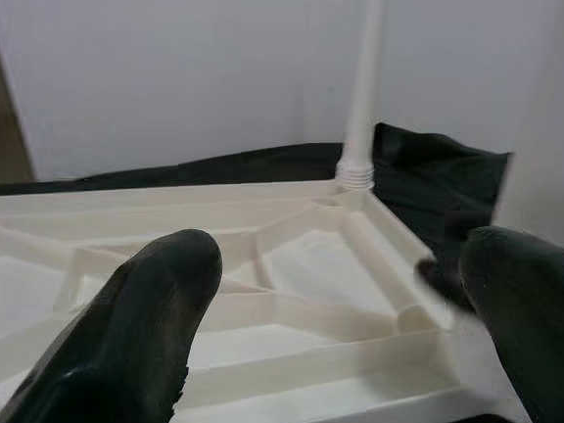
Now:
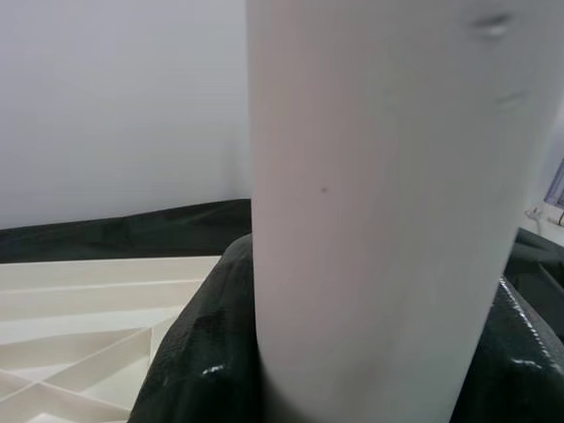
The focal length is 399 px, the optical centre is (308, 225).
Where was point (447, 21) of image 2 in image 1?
out of view
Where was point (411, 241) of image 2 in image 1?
out of view
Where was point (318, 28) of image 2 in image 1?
out of view
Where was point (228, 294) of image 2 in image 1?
on the gripper
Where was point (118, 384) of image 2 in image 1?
[236, 268]
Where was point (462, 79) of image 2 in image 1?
out of view
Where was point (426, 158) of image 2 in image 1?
out of view
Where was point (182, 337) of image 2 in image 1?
on the gripper
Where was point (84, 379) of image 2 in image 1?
hidden
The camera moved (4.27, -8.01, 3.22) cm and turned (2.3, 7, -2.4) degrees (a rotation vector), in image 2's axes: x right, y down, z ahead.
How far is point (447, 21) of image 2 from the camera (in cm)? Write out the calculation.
Match in image 1: out of view, so can't triangulate
Depth ~ 4.4 cm
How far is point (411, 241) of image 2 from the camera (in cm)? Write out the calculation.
Match in image 1: out of view, so can't triangulate
Depth ~ 5.5 cm
